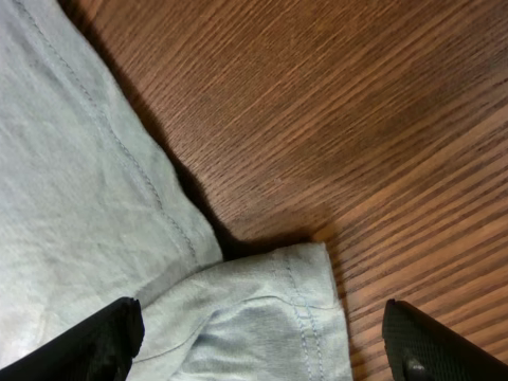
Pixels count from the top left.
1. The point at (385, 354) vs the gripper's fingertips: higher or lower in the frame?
In the frame, the point at (385, 354) appears lower than the gripper's fingertips.
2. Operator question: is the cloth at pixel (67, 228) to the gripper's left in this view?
Yes.
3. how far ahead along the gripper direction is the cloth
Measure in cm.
Ignoring sideways offset, the cloth is ahead of the fingertips along the gripper's pointing direction by 7.5 centimeters.
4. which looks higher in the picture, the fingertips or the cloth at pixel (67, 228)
The cloth at pixel (67, 228) is higher in the picture.
